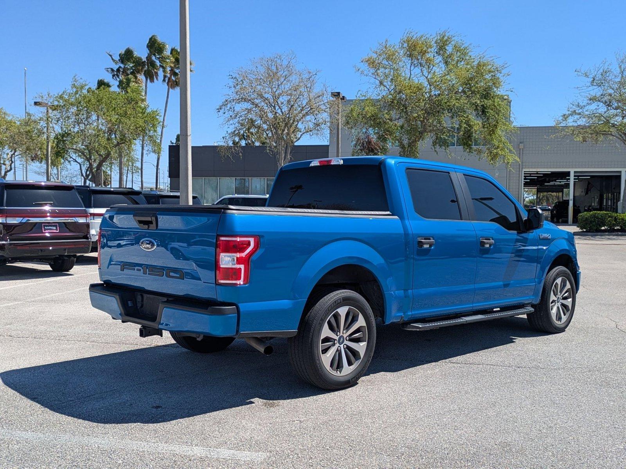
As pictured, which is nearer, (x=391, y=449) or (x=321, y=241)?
(x=391, y=449)

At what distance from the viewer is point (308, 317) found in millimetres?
4633

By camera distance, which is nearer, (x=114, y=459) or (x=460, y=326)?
(x=114, y=459)

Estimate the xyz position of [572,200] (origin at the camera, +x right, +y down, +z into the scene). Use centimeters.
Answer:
(1807, -236, 4122)

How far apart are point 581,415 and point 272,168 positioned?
40.6 metres

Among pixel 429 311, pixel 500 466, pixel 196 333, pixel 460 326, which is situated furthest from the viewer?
pixel 460 326

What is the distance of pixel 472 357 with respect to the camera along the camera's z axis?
612 cm

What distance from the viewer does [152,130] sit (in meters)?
37.0

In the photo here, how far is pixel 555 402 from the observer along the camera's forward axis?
4.62 metres

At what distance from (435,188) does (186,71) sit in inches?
363

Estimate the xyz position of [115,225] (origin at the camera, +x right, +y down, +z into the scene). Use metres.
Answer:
(-1.73, -0.08, 5.20)

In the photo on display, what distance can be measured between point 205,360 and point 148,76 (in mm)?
50161

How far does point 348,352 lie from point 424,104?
2488cm

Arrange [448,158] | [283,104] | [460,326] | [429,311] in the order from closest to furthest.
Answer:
[429,311]
[460,326]
[283,104]
[448,158]

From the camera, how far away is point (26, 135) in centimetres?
4991

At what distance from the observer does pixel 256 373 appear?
5.39m

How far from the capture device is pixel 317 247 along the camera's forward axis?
4.64 m

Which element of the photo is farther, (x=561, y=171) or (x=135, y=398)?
(x=561, y=171)

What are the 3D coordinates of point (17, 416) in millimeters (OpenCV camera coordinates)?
(-2125, 1308, 4262)

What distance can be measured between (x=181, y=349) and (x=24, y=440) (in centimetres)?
253

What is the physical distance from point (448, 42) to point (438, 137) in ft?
14.9

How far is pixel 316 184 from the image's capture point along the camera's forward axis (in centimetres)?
609

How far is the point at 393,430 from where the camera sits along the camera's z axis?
158 inches
